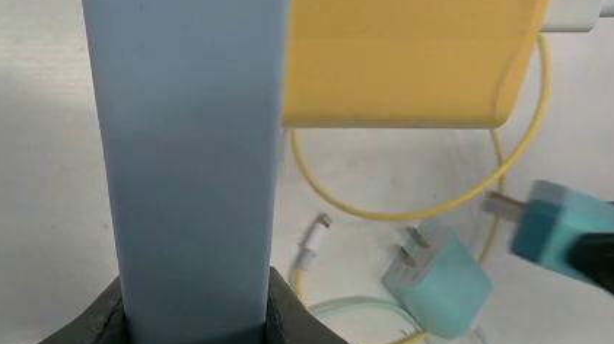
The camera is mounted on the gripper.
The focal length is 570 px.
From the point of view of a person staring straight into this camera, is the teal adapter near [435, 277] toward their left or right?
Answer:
left
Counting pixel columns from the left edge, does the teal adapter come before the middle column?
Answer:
no
